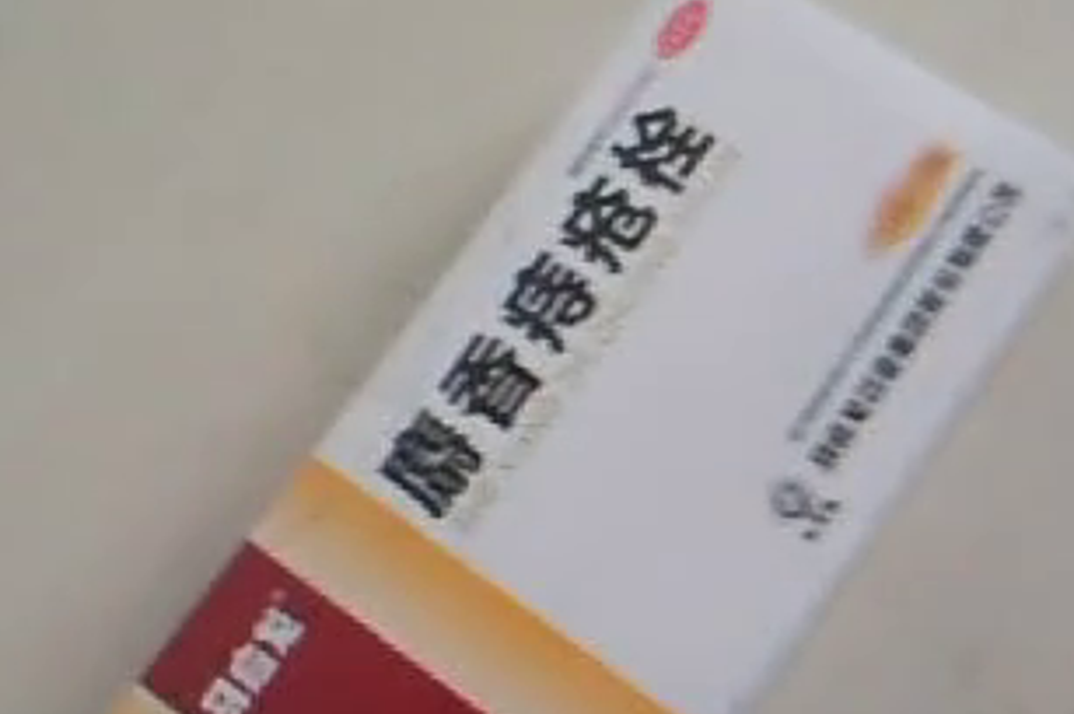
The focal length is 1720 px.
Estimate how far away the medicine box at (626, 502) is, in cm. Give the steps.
Real size ≈ 5.3 cm
Endpoints: (398, 347), (806, 625)
Apparent size = √((806 - 398)² + (625 - 347)²) = 494 px
Distance = focal length × real size / apparent size = 1720 × 5.3 / 494 = 18.5 cm
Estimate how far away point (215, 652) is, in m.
0.18
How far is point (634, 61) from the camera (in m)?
0.20
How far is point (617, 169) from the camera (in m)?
0.19
